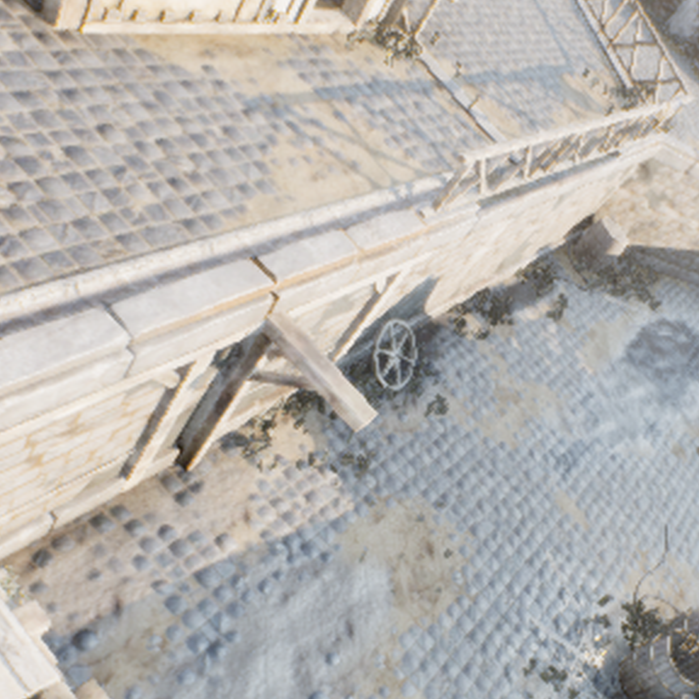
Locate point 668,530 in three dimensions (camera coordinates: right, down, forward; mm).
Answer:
(6394, 3620, 14392)

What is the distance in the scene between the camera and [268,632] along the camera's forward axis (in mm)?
9509

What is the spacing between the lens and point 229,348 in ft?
29.1

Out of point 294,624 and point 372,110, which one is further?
point 372,110

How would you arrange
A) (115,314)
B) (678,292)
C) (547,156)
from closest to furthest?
(115,314)
(547,156)
(678,292)

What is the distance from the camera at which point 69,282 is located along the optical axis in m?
7.14

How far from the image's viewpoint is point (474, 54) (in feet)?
49.6

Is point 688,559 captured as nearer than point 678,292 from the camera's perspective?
Yes

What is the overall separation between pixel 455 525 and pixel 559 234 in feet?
29.7

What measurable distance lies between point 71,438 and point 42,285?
159cm

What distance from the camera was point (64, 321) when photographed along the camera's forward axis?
6.79 m

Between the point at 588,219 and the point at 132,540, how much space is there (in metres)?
14.4

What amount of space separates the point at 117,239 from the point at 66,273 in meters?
0.70

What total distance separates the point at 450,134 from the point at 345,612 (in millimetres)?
7432

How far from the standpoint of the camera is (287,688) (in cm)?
915

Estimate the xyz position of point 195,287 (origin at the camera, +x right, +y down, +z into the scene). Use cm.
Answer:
(-133, -52, 770)

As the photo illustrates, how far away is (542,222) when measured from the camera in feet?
51.3

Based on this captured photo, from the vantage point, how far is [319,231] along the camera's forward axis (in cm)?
933

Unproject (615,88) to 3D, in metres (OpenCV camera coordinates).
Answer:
(6.08, -5.84, 17.52)

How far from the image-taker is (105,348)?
6.83 m

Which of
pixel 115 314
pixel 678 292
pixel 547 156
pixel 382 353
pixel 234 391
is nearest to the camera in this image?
pixel 115 314

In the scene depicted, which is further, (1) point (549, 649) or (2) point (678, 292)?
(2) point (678, 292)

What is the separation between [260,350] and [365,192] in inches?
109
